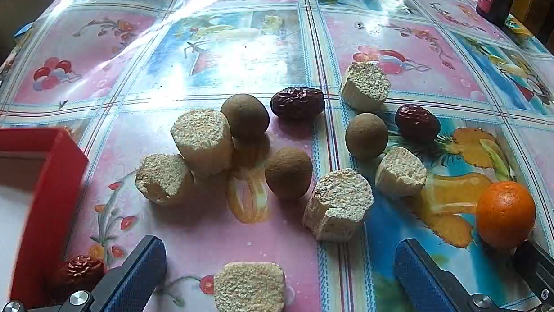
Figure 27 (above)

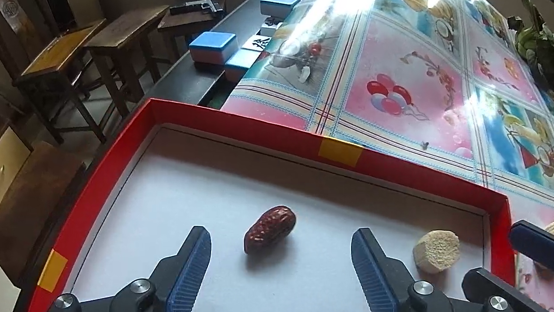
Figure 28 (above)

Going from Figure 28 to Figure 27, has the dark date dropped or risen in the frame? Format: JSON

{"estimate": "risen"}

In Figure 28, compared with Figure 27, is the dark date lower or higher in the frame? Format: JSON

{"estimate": "lower"}

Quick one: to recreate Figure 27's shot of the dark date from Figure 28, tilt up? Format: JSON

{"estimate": "no"}

